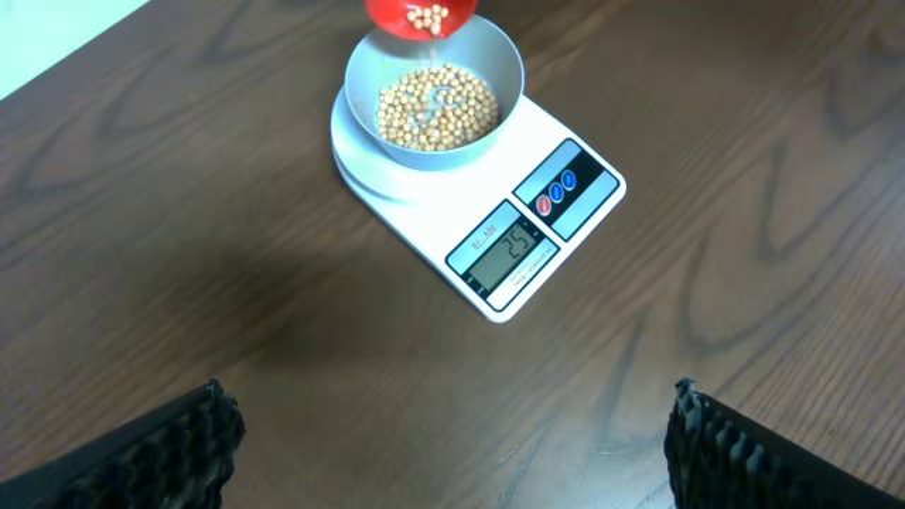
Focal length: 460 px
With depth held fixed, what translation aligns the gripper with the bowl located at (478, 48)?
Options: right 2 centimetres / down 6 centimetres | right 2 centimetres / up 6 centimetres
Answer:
right 2 centimetres / up 6 centimetres
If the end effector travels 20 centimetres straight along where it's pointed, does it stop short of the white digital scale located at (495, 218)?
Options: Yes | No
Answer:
Yes
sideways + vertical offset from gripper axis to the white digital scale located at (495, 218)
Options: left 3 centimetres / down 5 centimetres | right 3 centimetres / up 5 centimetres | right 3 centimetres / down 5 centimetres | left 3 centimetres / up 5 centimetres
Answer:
right 3 centimetres / down 5 centimetres
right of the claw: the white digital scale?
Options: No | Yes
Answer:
Yes
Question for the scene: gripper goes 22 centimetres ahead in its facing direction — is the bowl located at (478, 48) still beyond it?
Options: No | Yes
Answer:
Yes
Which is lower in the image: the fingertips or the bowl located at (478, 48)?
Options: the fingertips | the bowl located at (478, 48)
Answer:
the fingertips
